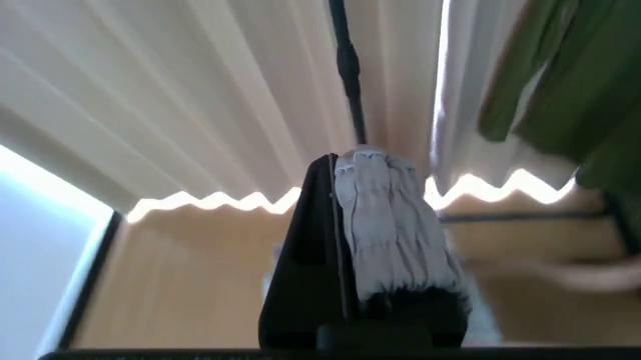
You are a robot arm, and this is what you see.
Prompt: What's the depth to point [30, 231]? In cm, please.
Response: 124.6 cm.

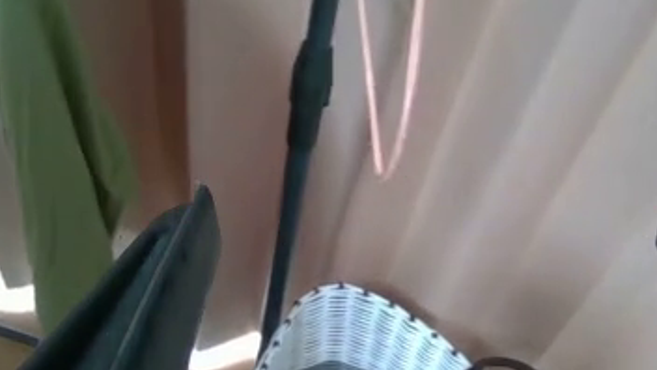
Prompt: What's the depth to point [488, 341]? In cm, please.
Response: 99.4 cm.

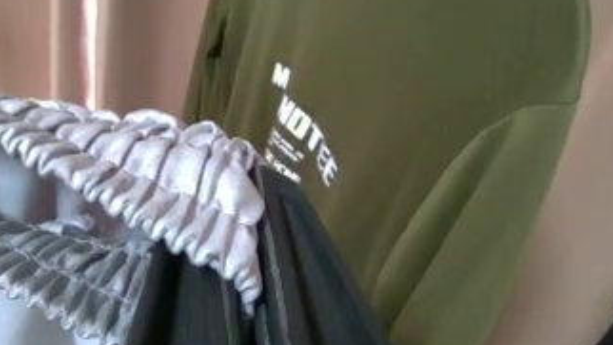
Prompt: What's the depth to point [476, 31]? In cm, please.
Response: 27.5 cm.

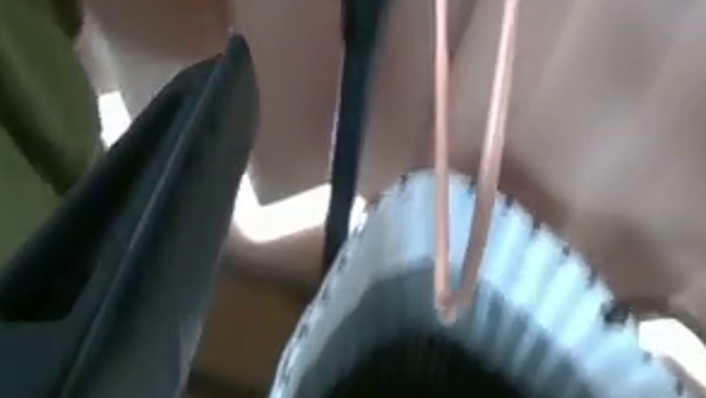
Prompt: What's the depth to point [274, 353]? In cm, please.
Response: 114.7 cm.

